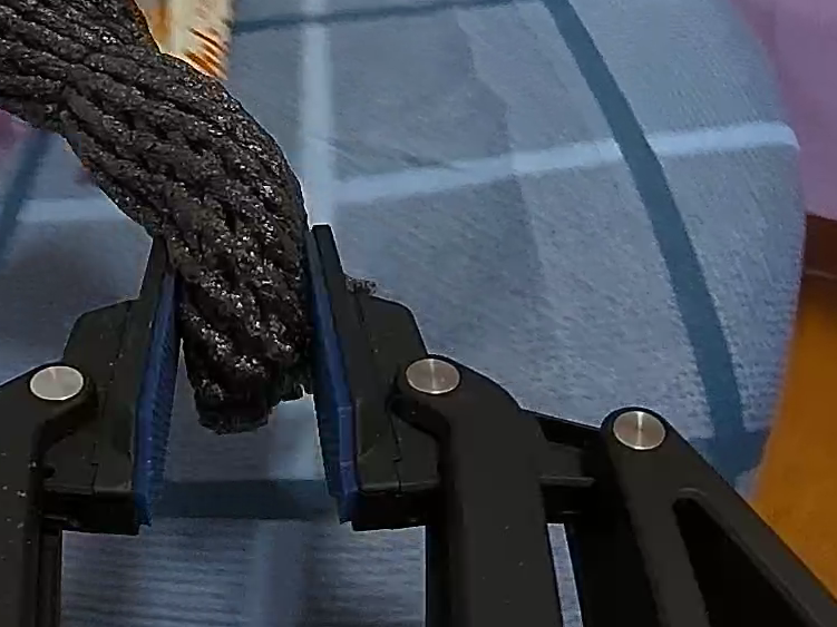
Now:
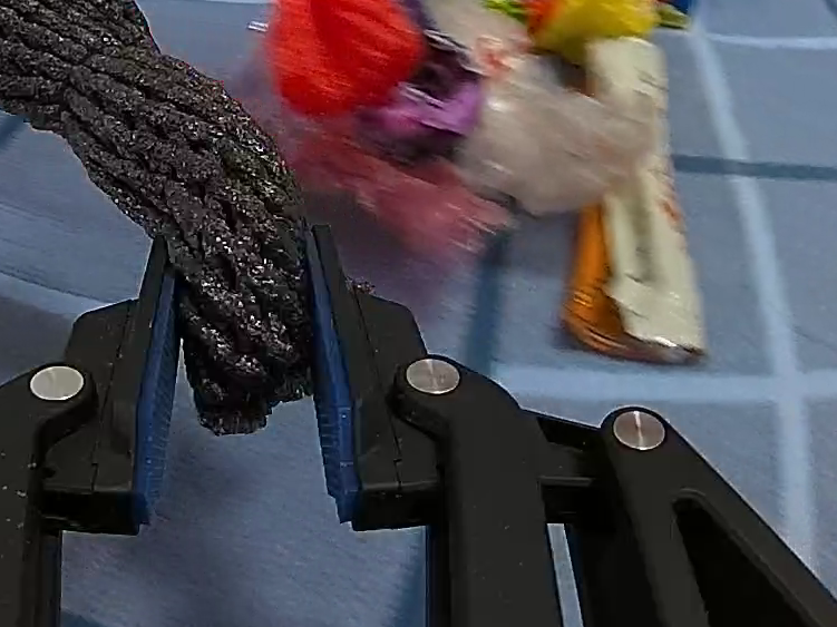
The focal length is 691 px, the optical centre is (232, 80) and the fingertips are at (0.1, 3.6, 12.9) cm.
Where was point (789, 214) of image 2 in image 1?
[358, 48]
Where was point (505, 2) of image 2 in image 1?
out of view
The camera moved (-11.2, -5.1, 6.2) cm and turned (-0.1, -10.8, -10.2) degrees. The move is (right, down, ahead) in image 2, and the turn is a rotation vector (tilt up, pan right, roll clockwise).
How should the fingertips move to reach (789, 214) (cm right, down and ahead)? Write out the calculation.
In image 1: (358, 48)
Lens distortion: too large to triangulate
Depth ≈ 19.7 cm
Right of the camera ≈ 21.4 cm
Down from the camera ≈ 5.1 cm
Offset = (right, down, depth) − fingertips = (21.4, 5.1, 19.7) − (0.1, 3.6, 12.9) = (21.3, 1.5, 6.8) cm
Is that point where the fingertips would close? no
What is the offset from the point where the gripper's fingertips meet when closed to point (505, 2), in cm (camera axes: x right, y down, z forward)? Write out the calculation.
In image 1: out of view, so can't triangulate
Depth ≈ 30.3 cm
Right of the camera ≈ 12.7 cm
Down from the camera ≈ -3.6 cm
Offset = (right, down, depth) − fingertips = (12.7, -3.6, 30.3) − (0.1, 3.6, 12.9) = (12.6, -7.2, 17.4) cm
Is that point where the fingertips would close? no
